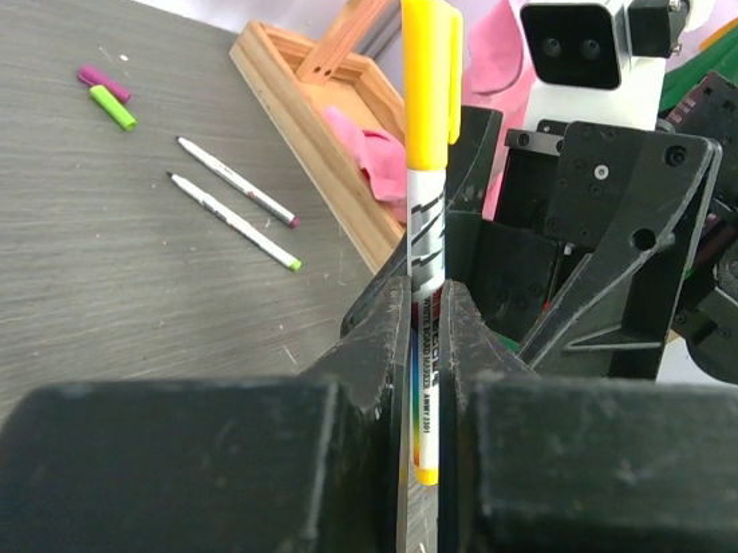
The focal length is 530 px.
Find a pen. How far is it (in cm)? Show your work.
Position in the image: (209, 204)
Edge pixels: (167, 172), (299, 268)
Size in the image = sqrt((299 - 167)**2 + (268 - 172)**2) = 163 px
Real size ~ 13.5 cm
Depth = focal length * real size / size in the image = 530 * 13.5 / 163 = 43.9 cm
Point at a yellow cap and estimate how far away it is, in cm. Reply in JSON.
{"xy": [433, 38], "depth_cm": 12.2}
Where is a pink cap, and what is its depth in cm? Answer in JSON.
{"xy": [90, 76], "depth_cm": 43.6}
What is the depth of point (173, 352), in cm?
34.0
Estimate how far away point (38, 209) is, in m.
0.34
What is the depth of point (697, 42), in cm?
63.2
